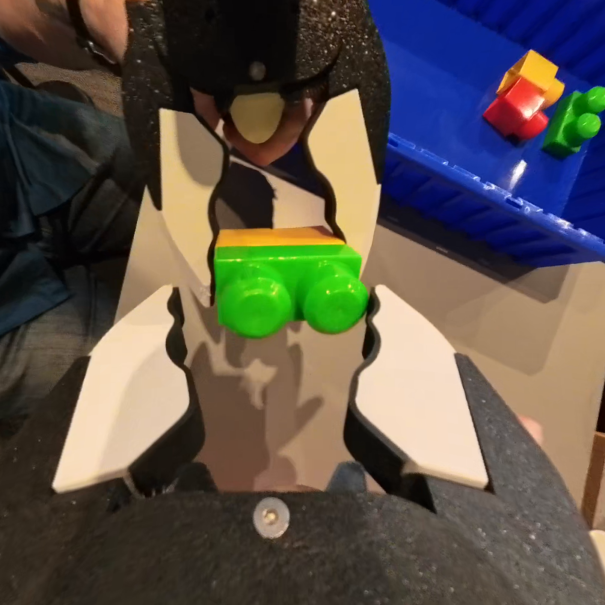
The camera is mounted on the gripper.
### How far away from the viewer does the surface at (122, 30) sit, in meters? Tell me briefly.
From the lens, the surface at (122, 30) is about 0.155 m away.

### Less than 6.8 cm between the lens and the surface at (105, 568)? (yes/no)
yes

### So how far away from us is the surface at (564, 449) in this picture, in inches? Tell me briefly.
The depth of the surface at (564, 449) is 15.5 in.

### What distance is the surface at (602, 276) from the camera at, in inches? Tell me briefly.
The camera sees the surface at (602, 276) at a depth of 16.0 in.

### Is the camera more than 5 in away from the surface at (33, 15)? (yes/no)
yes

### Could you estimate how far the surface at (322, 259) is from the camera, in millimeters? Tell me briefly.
The surface at (322, 259) lies at roughly 127 mm from the camera.

